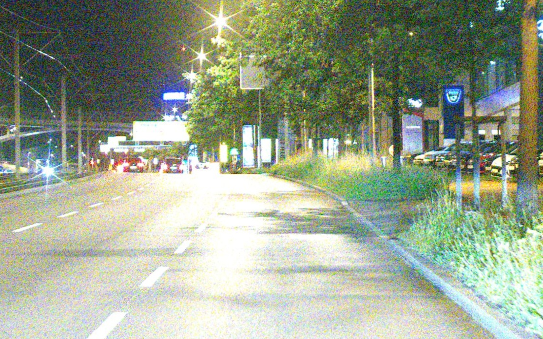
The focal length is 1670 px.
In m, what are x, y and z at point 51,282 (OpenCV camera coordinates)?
(-2.36, 1.21, 17.98)

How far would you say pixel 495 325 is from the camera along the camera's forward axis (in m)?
14.1

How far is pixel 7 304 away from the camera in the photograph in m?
15.5

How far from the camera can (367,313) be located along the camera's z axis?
15.0m

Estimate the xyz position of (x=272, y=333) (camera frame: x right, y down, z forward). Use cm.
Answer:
(1, 131, 1339)

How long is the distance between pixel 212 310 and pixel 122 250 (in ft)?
28.6

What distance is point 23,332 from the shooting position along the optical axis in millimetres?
13165

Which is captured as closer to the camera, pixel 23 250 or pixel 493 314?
pixel 493 314

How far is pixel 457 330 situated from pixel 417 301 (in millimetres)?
2304

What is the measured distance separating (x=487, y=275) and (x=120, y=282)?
4000 mm

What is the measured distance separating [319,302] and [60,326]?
3224 millimetres

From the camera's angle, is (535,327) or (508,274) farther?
(508,274)

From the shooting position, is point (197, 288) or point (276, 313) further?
point (197, 288)

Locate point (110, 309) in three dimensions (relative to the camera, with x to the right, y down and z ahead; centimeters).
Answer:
(-148, 128, 1530)

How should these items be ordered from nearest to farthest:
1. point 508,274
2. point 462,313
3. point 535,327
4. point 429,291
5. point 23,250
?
point 535,327
point 462,313
point 508,274
point 429,291
point 23,250

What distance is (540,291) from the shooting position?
45.5ft

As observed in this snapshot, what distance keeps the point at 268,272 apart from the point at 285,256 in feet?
9.07

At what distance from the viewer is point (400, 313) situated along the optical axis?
15037 millimetres

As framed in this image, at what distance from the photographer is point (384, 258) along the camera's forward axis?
2262cm

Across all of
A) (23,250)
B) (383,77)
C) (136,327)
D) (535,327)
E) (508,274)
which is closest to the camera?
(535,327)

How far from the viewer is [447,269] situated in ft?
62.4

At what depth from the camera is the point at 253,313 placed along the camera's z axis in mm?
14956

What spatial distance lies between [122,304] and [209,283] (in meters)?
2.75
